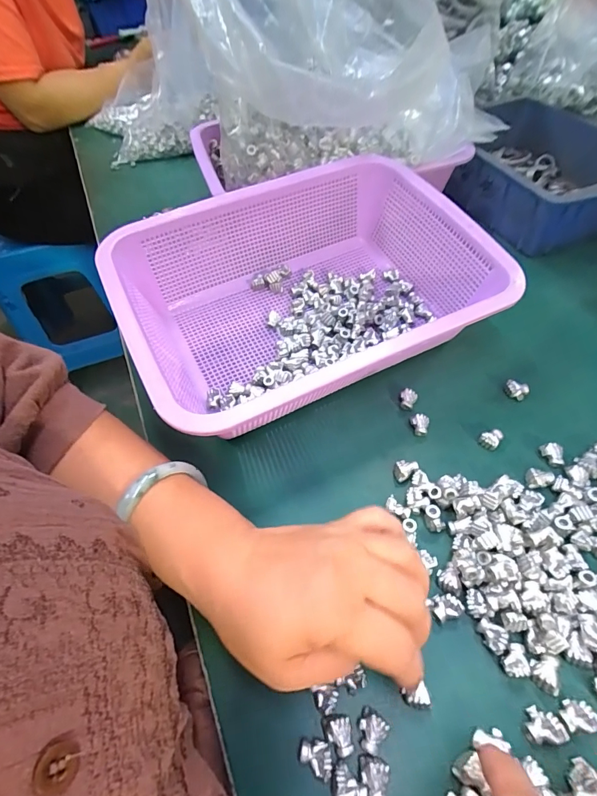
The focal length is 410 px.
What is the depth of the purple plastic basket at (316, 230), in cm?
36.1
